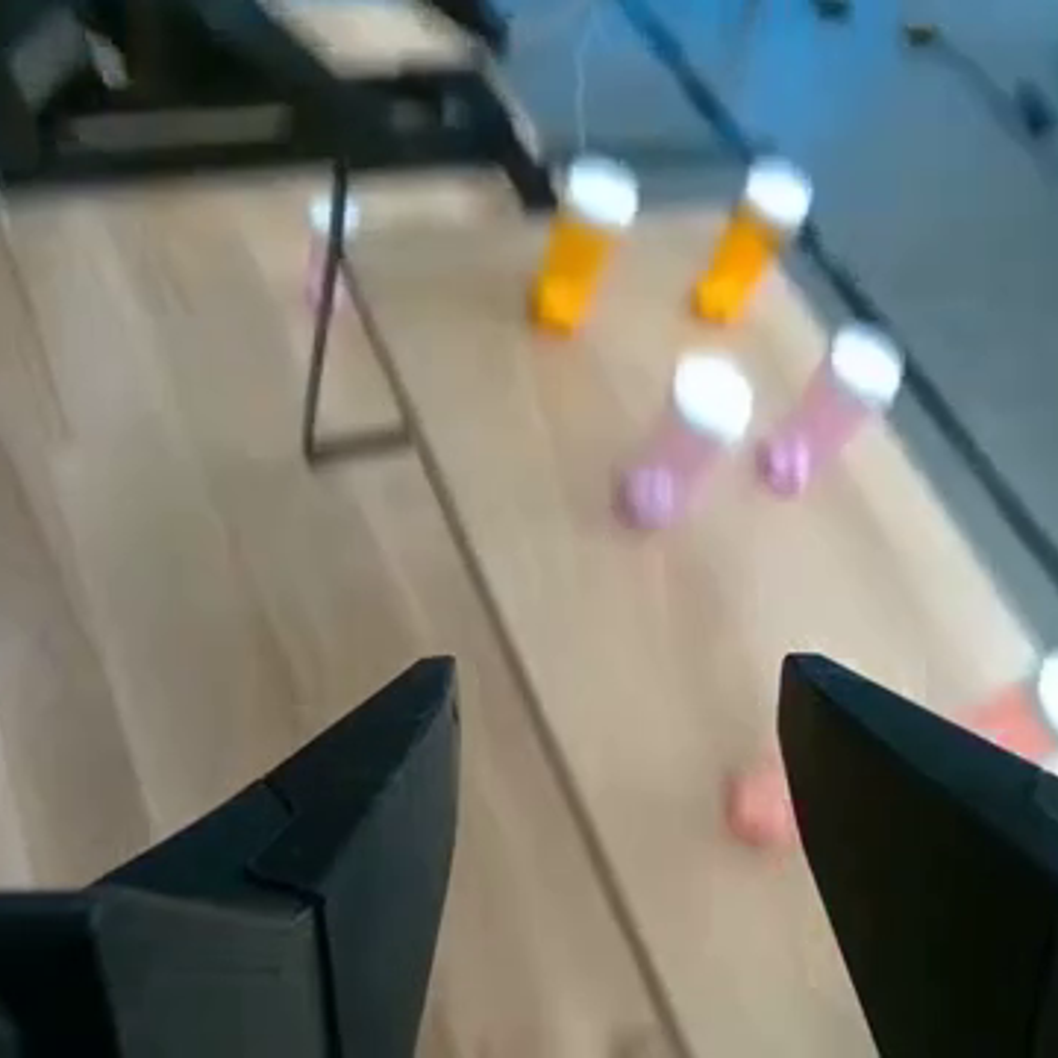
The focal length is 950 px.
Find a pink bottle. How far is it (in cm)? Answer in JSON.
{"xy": [850, 392], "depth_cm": 31.8}
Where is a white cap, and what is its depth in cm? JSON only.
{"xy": [712, 392], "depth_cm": 29.0}
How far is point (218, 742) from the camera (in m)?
0.401
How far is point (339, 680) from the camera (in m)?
0.430
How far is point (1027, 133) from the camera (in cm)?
272.1
